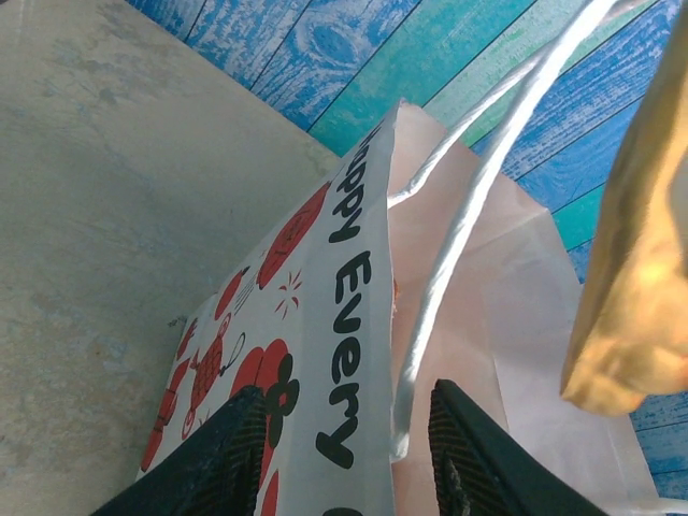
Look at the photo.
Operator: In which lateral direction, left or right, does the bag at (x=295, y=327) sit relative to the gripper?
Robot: left
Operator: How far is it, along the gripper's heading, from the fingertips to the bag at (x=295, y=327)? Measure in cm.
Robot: 5.3
